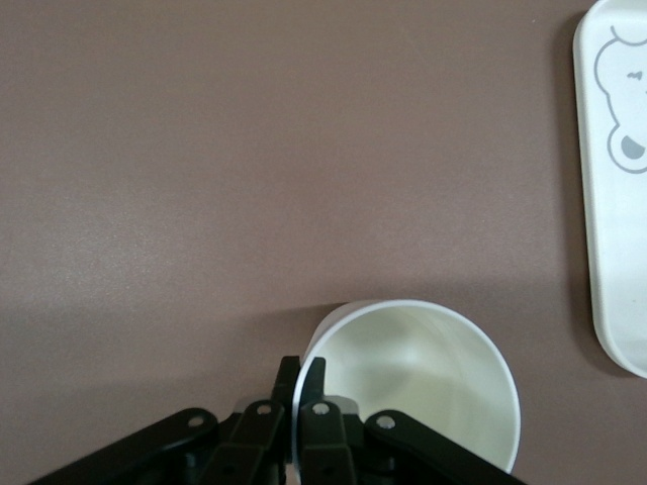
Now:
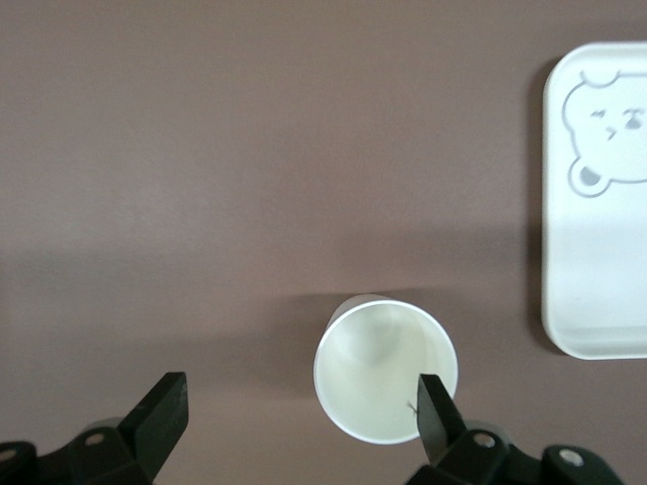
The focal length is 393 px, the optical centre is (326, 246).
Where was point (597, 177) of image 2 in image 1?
[641, 149]
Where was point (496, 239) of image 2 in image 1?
[529, 224]
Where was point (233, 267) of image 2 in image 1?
[176, 258]
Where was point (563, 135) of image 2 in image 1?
[598, 98]
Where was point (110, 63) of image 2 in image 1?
out of view
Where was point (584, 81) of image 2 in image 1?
[616, 37]
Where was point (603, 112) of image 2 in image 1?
[640, 74]
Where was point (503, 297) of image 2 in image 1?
[543, 299]
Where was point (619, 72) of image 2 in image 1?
out of view
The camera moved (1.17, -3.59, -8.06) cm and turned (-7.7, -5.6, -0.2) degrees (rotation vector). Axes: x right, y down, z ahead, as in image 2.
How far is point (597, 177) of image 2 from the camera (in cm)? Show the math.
Match in image 1: (641, 149)
Lens distortion: small
Corrected for the turn = (641, 149) rotated by (7.7, 5.6, 0.2) degrees = (728, 80)
Shift in x = 728 - 597 = 131 px
Pixels from centre = 728 - 326 = 402 px
Depth = (focal length * move right - pixels from centre * move ahead) / shift = (393 * 1.17 - 402 * (-8.06)) / 131 = (459.81 - (-3240.12)) / 131 = 3699.93 / 131 = 28.2 cm
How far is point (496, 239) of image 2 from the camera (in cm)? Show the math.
Match in image 1: (529, 224)
Lens distortion: small
Corrected for the turn = (529, 224) rotated by (7.7, 5.6, 0.2) degrees = (585, 168)
Shift in x = 585 - 496 = 89 px
Pixels from centre = 585 - 326 = 259 px
Depth = (focal length * move right - pixels from centre * move ahead) / shift = (393 * 1.17 - 259 * (-8.06)) / 89 = (459.81 - (-2087.54)) / 89 = 2547.35 / 89 = 28.6 cm
